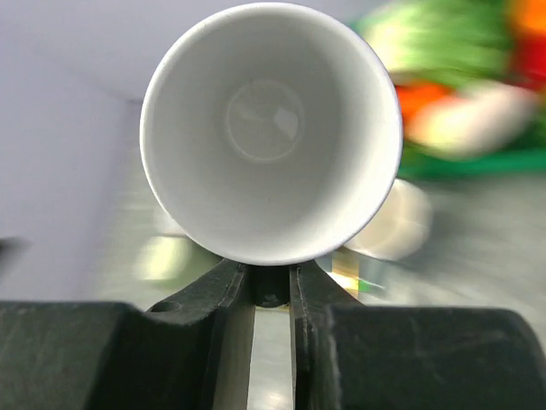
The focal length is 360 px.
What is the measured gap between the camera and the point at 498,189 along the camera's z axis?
0.393 metres

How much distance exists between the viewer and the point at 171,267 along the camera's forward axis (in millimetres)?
514

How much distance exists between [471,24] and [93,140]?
2.626ft

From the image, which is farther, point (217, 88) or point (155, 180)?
point (217, 88)

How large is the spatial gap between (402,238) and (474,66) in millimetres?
214

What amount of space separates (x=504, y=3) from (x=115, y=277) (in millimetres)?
792

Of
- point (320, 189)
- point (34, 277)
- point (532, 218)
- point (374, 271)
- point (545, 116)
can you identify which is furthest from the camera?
point (34, 277)

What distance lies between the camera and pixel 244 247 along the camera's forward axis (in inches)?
3.91

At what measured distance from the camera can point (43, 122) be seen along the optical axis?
763mm

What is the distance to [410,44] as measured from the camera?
405 mm

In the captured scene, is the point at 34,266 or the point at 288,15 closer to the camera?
the point at 288,15

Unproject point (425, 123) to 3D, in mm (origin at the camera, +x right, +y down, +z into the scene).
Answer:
(158, -85, 360)

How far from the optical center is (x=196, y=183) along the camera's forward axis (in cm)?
11.3

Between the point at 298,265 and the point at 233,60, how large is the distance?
2.66 inches

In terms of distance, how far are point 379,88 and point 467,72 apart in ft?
1.213

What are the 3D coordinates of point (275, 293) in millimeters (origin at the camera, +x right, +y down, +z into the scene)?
(1, 31, 124)

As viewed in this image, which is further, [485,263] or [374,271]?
[374,271]

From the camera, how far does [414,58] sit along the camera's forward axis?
40.6 cm

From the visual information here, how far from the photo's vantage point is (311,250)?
0.317 feet

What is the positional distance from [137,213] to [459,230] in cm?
64.0

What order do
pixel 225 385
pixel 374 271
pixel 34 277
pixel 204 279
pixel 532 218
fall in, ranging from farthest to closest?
pixel 34 277 → pixel 374 271 → pixel 532 218 → pixel 204 279 → pixel 225 385

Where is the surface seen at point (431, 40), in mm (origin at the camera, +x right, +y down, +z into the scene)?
(178, -185, 386)

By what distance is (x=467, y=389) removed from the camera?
0.095 feet
